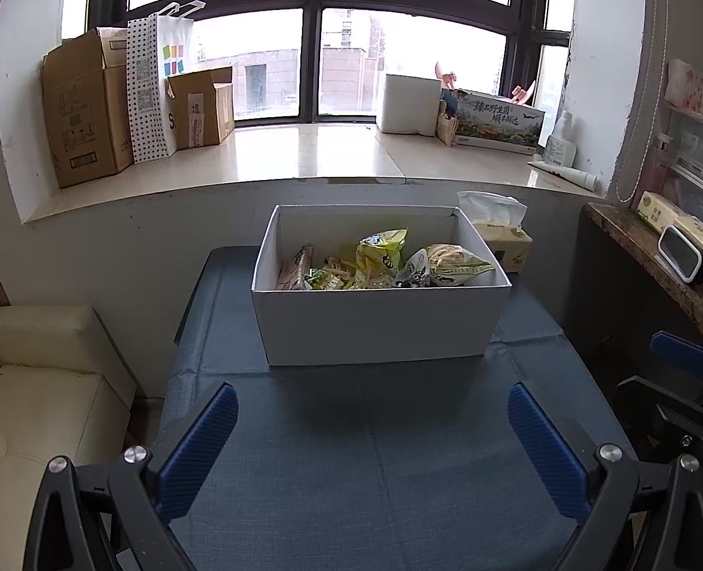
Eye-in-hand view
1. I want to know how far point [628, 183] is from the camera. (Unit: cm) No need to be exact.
Approx. 58 cm.
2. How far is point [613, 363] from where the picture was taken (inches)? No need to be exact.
Approx. 42 in.
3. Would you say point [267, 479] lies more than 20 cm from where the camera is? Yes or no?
Yes.
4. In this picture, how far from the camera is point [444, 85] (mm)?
Approx. 863 mm.
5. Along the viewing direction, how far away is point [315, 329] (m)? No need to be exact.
Approx. 0.36 m.
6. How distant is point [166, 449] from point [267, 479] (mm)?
Approx. 259 mm.
